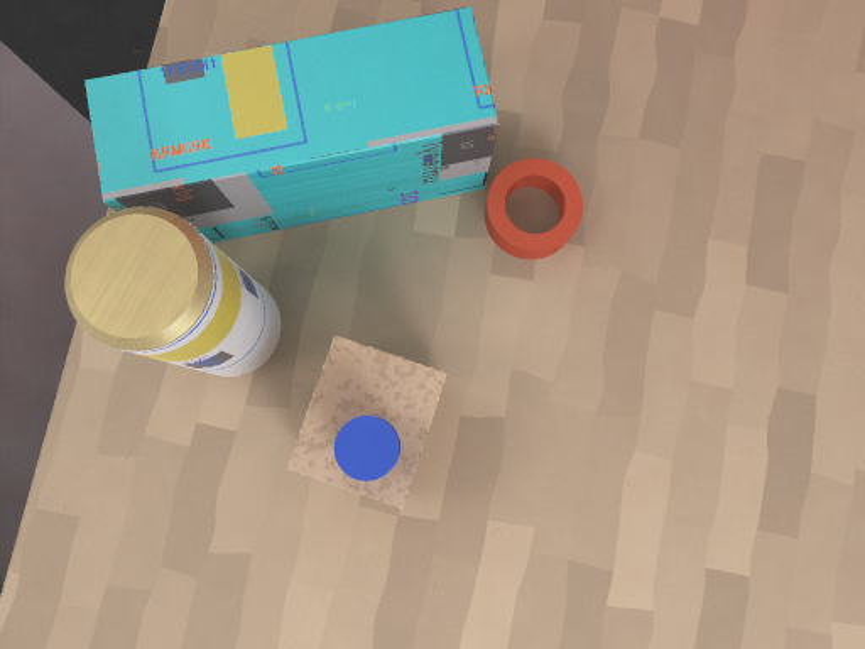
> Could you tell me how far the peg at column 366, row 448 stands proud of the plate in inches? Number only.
0.7
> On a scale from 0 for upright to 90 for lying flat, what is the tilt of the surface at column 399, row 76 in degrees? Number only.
90
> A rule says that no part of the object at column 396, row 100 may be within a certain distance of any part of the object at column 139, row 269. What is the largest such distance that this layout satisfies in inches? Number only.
0.8
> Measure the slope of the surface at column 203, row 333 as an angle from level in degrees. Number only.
90
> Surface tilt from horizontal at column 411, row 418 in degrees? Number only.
0
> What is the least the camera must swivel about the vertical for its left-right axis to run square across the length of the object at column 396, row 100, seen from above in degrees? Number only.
75
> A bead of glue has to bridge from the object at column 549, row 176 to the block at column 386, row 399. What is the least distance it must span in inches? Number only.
3.1
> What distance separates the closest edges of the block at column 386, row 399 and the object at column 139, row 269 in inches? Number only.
1.4
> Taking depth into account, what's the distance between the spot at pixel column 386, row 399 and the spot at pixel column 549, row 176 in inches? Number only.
6.0
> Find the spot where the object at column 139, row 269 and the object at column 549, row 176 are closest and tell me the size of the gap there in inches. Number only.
4.7
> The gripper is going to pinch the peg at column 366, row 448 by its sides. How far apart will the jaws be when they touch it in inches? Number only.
1.1
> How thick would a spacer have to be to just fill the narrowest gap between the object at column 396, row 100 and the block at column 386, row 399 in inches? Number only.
2.9
